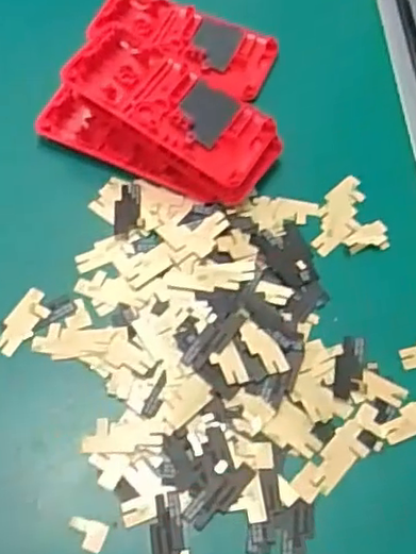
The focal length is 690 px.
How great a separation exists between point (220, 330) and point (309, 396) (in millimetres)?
58

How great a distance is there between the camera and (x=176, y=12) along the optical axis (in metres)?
0.49

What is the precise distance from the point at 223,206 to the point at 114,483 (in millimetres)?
175

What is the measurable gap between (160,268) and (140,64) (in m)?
0.13

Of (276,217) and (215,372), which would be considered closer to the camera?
(215,372)

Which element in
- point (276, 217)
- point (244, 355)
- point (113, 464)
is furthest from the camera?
point (276, 217)

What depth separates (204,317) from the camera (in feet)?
1.23

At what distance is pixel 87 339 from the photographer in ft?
1.19

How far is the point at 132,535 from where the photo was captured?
315 millimetres

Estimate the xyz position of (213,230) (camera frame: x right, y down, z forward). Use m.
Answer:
(0.003, -0.026, 0.402)

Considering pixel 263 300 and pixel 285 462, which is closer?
pixel 285 462

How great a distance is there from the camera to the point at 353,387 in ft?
1.20

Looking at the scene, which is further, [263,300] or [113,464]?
[263,300]

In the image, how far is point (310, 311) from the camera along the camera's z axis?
1.274 ft

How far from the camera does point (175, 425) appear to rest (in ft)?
1.13

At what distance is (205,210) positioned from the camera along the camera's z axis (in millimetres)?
413

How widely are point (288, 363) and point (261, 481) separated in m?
0.07

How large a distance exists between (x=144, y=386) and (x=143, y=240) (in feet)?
0.30

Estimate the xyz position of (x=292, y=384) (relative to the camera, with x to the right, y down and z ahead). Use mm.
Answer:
(44, 57, 360)

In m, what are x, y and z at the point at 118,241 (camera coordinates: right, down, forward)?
(-0.052, -0.020, 0.398)

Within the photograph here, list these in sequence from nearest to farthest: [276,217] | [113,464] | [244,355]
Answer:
[113,464], [244,355], [276,217]

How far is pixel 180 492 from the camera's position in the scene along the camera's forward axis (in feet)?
1.07

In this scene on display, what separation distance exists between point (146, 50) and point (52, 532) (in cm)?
28.4
